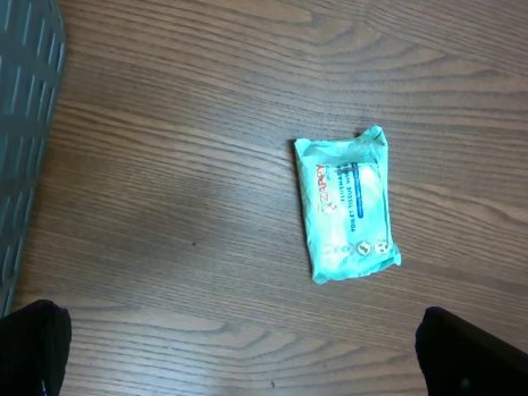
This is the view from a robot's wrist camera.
Prompt: how far do the fingers have to go forward to get to the teal packet at column 343, row 165
A) 21.9 cm
B) 15.0 cm
Response: A

Prompt: does the gripper need to shift right to line up with the teal packet at column 343, row 165
A) Yes
B) No
Response: A

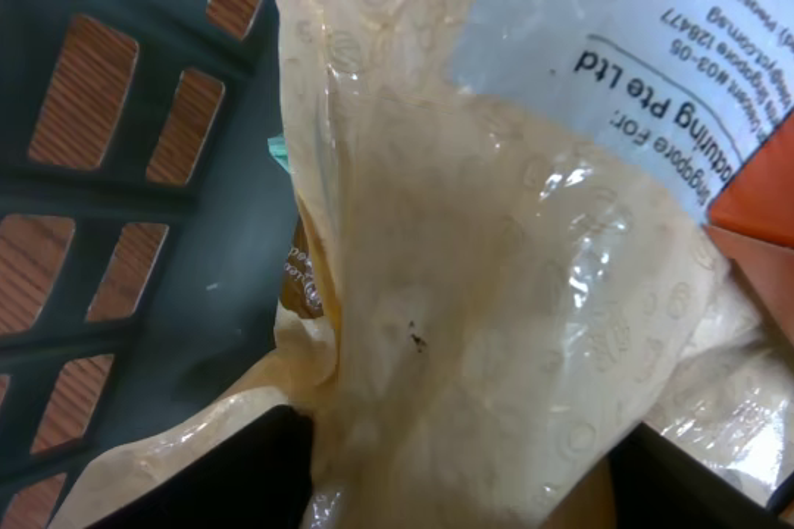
Prompt: does the gripper need to shift right to line up with the white label at column 669, row 78
A) No
B) Yes
Response: B

